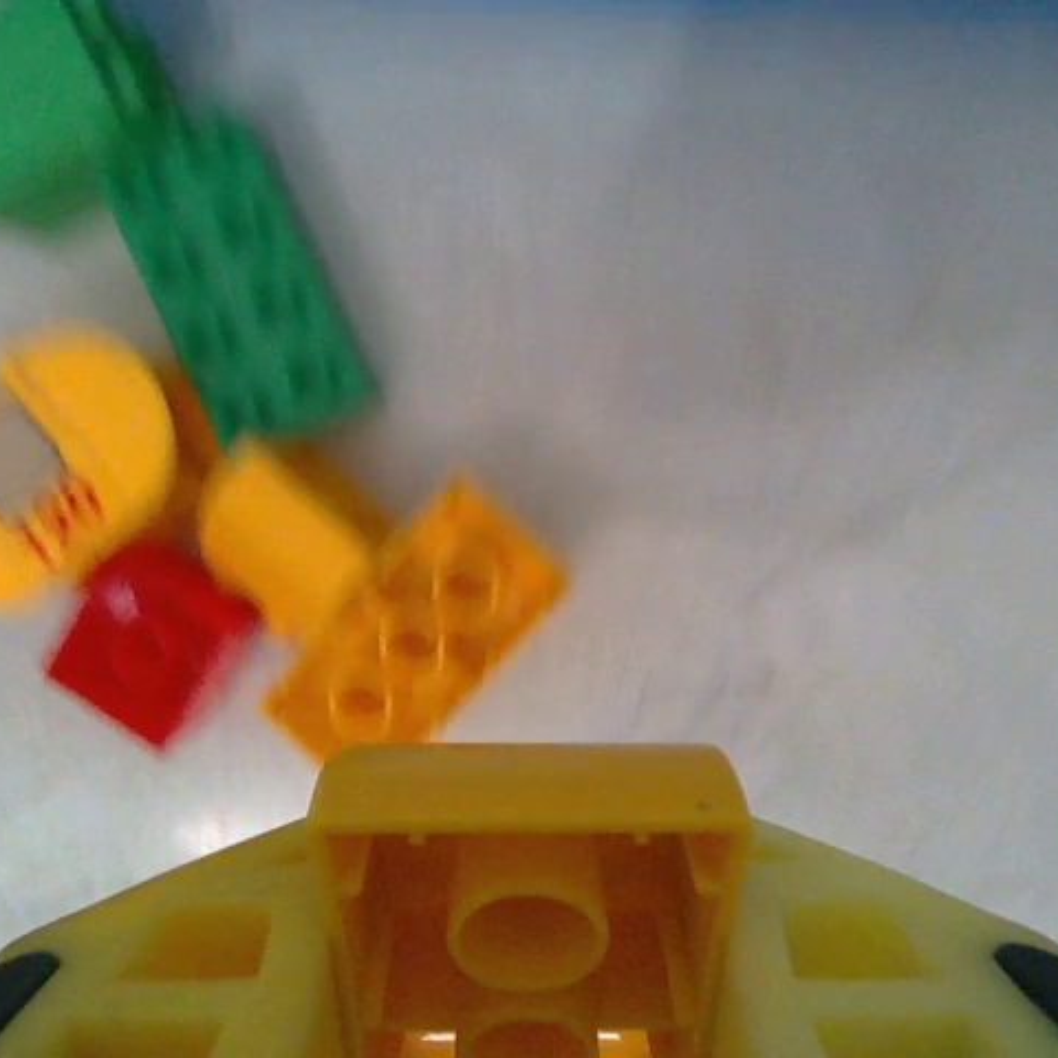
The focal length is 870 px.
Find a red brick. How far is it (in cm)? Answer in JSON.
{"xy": [148, 640], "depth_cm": 17.7}
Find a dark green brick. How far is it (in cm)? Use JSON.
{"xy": [232, 276], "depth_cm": 17.1}
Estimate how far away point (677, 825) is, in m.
0.071
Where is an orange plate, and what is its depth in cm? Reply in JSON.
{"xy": [419, 622], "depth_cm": 17.1}
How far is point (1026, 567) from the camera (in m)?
0.177
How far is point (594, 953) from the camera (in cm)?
7.9
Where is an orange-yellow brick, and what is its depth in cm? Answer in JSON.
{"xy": [523, 821], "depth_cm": 7.1}
